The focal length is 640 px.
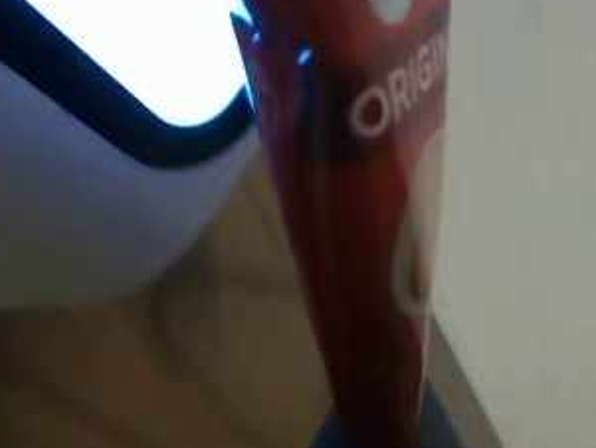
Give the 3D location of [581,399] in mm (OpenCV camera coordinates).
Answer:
(219, 136, 477)

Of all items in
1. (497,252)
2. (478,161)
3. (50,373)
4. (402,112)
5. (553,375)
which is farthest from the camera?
(553,375)

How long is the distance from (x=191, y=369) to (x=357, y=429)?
0.450 ft

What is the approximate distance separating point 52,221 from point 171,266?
4.4cm

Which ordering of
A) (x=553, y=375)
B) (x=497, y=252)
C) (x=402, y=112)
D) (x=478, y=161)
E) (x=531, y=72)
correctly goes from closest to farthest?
(x=402, y=112) < (x=531, y=72) < (x=478, y=161) < (x=497, y=252) < (x=553, y=375)

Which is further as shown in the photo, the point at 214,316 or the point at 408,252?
the point at 214,316

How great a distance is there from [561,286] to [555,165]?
110 millimetres

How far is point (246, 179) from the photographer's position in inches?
8.71

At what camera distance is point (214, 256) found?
0.210 m

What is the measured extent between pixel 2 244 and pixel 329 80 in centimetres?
10.7

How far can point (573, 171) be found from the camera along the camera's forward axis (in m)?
0.246

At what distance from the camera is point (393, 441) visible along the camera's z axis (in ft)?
0.237

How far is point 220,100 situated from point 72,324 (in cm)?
8.1

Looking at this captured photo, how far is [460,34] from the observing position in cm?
20.5

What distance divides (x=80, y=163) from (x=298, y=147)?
4.31 inches

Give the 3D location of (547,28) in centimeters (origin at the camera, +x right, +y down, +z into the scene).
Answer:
(7.8, -6.1, 19.1)

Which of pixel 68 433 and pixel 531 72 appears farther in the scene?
pixel 531 72

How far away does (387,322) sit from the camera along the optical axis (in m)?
0.069

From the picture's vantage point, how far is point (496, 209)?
287 mm

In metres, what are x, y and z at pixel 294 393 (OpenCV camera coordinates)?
(-0.001, 0.068, 0.263)

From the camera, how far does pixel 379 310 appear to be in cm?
6.8

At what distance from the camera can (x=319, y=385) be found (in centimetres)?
28.3

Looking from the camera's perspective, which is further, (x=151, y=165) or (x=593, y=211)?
(x=593, y=211)
